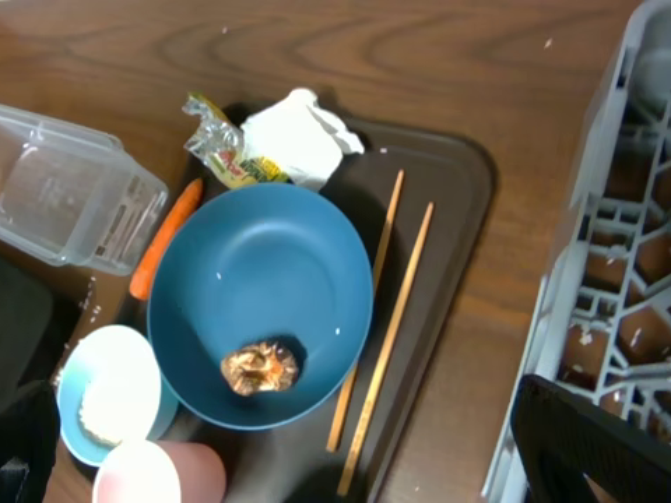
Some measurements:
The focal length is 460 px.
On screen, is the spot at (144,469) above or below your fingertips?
below
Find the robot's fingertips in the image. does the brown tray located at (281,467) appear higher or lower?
lower
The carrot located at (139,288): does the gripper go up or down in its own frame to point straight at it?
down
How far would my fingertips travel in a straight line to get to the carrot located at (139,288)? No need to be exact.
about 38 cm
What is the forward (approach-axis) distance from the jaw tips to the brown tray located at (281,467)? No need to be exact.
about 19 cm
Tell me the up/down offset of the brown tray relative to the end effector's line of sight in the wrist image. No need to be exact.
down: 24 cm
